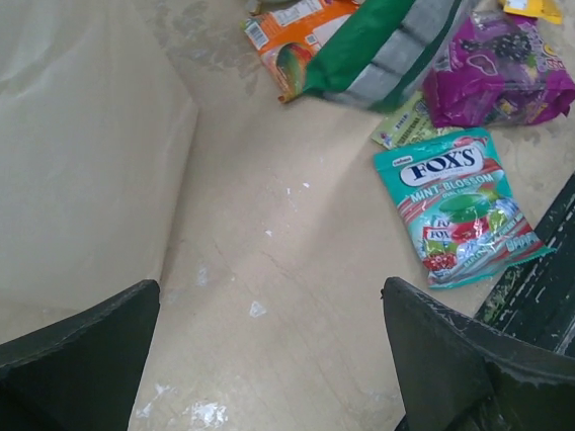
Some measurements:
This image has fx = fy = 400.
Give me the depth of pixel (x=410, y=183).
about 436 mm

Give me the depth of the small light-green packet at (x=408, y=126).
about 473 mm

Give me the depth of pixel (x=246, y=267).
about 431 mm

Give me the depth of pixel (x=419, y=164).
about 445 mm

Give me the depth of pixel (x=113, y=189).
about 318 mm

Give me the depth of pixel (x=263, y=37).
about 494 mm

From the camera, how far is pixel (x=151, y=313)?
about 140 mm

